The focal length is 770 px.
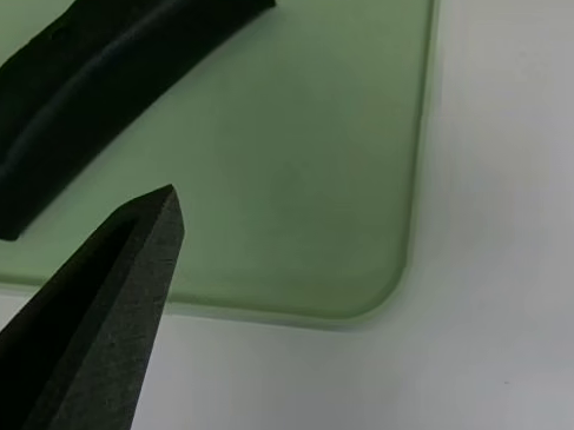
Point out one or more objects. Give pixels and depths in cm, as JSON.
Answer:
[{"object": "tray", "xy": [351, 167], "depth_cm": 37.5}]

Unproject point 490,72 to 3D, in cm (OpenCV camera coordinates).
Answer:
(10.0, -7.0, 36.6)

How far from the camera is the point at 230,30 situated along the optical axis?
0.381 meters

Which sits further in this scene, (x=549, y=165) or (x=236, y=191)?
(x=236, y=191)

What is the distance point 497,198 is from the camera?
35.4 centimetres

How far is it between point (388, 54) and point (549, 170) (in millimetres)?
98

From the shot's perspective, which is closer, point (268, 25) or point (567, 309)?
point (567, 309)

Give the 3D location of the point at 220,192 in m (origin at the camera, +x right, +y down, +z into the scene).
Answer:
(-0.031, -0.011, 0.391)

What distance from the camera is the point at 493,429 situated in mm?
336

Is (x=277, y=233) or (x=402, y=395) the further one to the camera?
(x=277, y=233)

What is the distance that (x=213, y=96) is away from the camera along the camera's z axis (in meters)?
0.401

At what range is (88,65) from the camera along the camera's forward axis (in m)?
0.376

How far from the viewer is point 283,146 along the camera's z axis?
0.387 m

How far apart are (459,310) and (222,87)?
164mm

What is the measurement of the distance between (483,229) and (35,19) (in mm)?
264

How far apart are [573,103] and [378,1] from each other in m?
0.110

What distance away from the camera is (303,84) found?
0.390 m

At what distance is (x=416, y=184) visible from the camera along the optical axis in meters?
0.365
